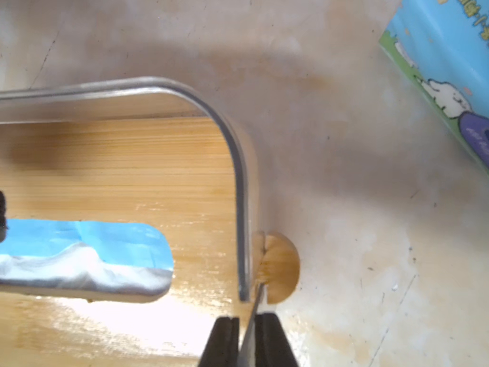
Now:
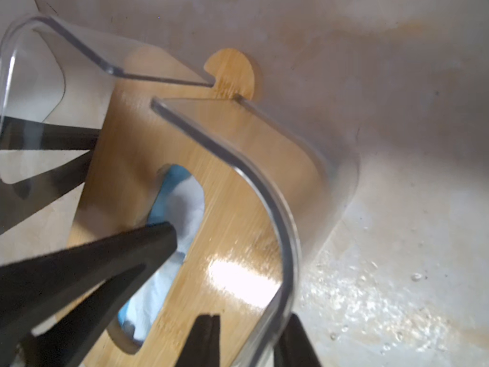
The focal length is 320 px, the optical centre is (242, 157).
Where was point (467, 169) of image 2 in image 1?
[342, 202]
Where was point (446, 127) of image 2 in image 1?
[331, 166]
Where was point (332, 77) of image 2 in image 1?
[250, 106]
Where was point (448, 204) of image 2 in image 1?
[325, 229]
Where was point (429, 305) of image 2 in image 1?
[300, 312]
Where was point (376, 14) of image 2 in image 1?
[292, 63]
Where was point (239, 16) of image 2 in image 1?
[174, 29]
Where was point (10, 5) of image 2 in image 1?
out of view
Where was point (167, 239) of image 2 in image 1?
moved
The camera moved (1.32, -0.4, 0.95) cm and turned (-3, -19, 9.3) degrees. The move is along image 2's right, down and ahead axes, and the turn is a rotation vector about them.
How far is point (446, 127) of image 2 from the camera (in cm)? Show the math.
In image 1: (331, 166)
Lens distortion: small
With the camera's turn undone = (331, 166) rotated by (3, 19, -9.3) degrees = (461, 123)
Parallax in x = 461 - 446 = 15 px
Pixels from centre = 461 - 242 = 219 px
Depth = (focal length · move right - pixels from centre · move ahead) / parallax = (320 · 1.32 - 219 · 0.95) / 15 = (422.4 - 208.05) / 15 = 214.35 / 15 = 14.3 cm
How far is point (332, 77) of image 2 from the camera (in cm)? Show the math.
In image 1: (250, 106)
Lens distortion: small, but non-square pixels can throw off triangulation
Depth ≈ 16.5 cm
